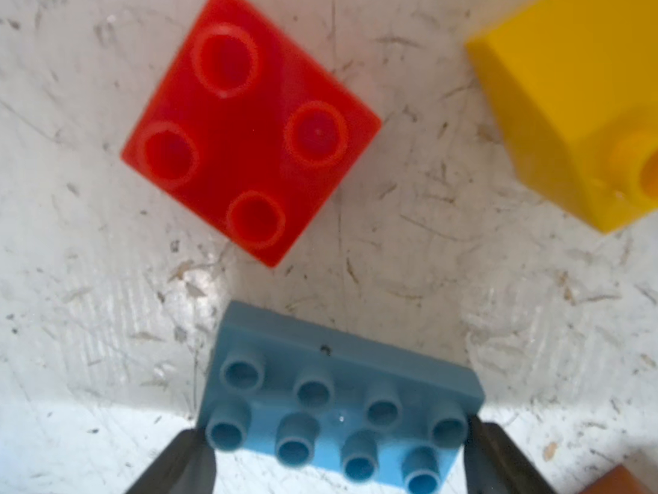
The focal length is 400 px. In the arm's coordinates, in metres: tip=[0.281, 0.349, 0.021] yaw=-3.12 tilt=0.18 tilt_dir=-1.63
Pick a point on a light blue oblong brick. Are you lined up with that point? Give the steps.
Light blue oblong brick: pixel (341, 407)
Going straight down, the gripper lands at: (335, 454)
Gap right in the picture: about 0.001 m
Gap up in the picture: about 0.012 m
Picture right, in the arm's axes = (cos(yaw), sin(yaw)) = (cos(-3.12), sin(-3.12)) = (-1.000, -0.022)
Picture up, in the arm's axes = (-sin(yaw), cos(yaw)) = (0.022, -1.000)
Move = gap right * picture right + gap up * picture up = 0.001 * (-1.000, -0.022) + 0.012 * (0.022, -1.000) = (-0.001, -0.012) m
Goal = tip + move = (0.281, 0.349) + (-0.001, -0.012) = (0.280, 0.337) m
Length of the move = sqrt((-0.001)^2 + (-0.012)^2) = 0.012 m
Lined up (within 0.02 m)? 0.012 < 0.02, so yes
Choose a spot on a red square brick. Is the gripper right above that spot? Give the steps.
Red square brick: pixel (251, 123)
Going straight down, the gripper lands at: (335, 454)
Gap right in the picture: about -0.014 m
Gap up in the picture: about 0.071 m
Picture right, in the arm's axes = (cos(yaw), sin(yaw)) = (cos(-3.12), sin(-3.12)) = (-1.000, -0.022)
Picture up, in the arm's axes = (-sin(yaw), cos(yaw)) = (0.022, -1.000)
Move = gap right * picture right + gap up * picture up = -0.014 * (-1.000, -0.022) + 0.071 * (0.022, -1.000) = (0.016, -0.071) m
Goal = tip + move = (0.281, 0.349) + (0.016, -0.071) = (0.297, 0.278) m
Length of the move = sqrt(0.016^2 + (-0.071)^2) = 0.073 m
Lined up (within 0.02 m)? 0.073 >= 0.02, so no
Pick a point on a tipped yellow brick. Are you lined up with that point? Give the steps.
Tipped yellow brick: pixel (640, 76)
Going straight down, the gripper lands at: (335, 454)
Gap right in the picture: about 0.043 m
Gap up in the picture: about 0.078 m
Picture right, in the arm's axes = (cos(yaw), sin(yaw)) = (cos(-3.12), sin(-3.12)) = (-1.000, -0.022)
Picture up, in the arm's axes = (-sin(yaw), cos(yaw)) = (0.022, -1.000)
Move = gap right * picture right + gap up * picture up = 0.043 * (-1.000, -0.022) + 0.078 * (0.022, -1.000) = (-0.041, -0.079) m
Goal = tip + move = (0.281, 0.349) + (-0.041, -0.079) = (0.240, 0.270) m
Length of the move = sqrt((-0.041)^2 + (-0.079)^2) = 0.089 m
Lined up (within 0.02 m)? 0.089 >= 0.02, so no
